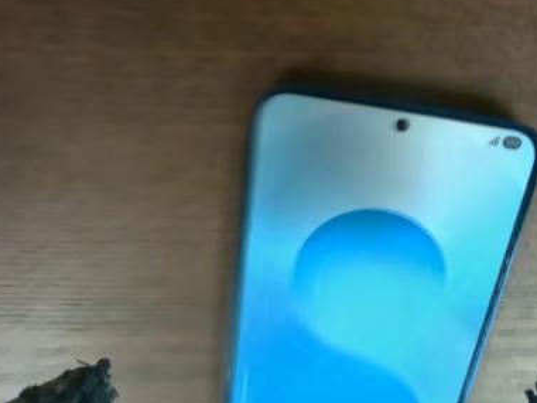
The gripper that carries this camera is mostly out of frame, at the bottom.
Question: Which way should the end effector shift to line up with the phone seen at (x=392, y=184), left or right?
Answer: right

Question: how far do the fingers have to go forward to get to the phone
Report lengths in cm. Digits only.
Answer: 4.7

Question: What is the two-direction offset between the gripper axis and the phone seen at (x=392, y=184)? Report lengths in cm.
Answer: right: 1.7, up: 3.0

